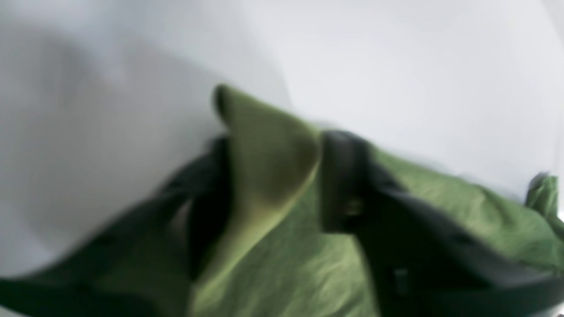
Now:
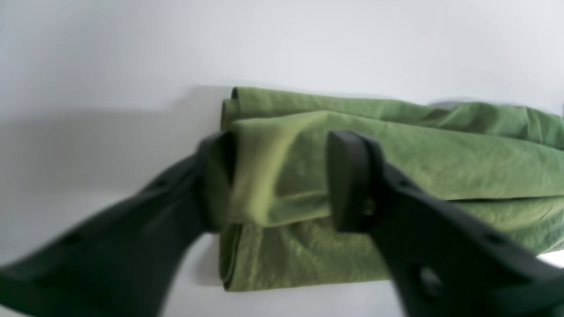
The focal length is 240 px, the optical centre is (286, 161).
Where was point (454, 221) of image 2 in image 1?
on the gripper
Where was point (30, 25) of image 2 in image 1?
out of view
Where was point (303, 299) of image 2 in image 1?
out of view
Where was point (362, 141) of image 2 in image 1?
on the gripper
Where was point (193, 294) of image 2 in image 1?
out of view
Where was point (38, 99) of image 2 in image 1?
out of view
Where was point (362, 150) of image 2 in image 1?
on the gripper
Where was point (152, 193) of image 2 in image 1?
on the gripper
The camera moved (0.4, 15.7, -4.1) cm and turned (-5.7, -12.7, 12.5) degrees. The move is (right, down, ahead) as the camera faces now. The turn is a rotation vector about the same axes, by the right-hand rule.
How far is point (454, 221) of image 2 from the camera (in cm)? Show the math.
Match in image 1: it moves with the camera, so can't triangulate
Depth: about 6.0 cm
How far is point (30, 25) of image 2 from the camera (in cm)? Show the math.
Match in image 1: out of view, so can't triangulate
Depth: about 13.1 cm
